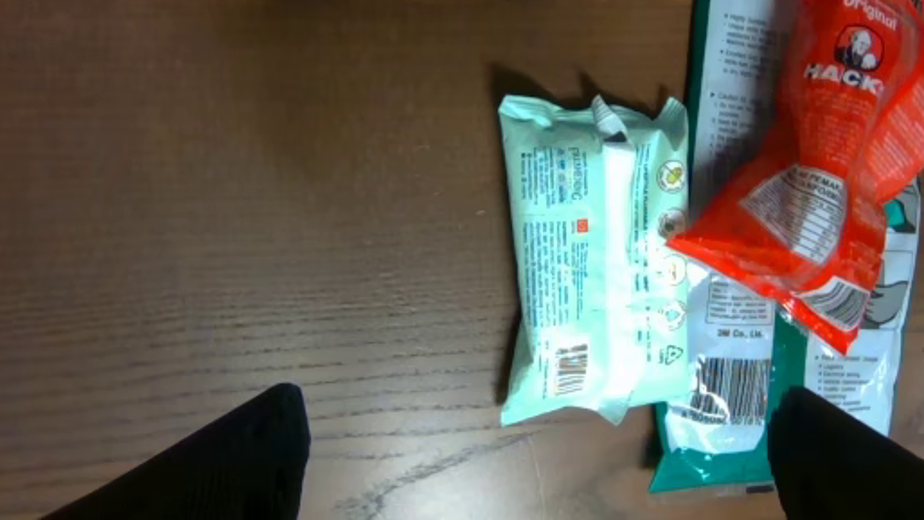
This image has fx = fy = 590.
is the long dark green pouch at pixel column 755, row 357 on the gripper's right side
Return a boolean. true
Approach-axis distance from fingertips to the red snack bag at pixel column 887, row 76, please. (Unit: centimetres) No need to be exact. approximately 14cm
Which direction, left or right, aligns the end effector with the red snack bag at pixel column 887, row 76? right
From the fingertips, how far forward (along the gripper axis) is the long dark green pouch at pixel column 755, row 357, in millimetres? approximately 138mm
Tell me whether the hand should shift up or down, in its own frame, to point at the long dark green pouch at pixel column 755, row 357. down
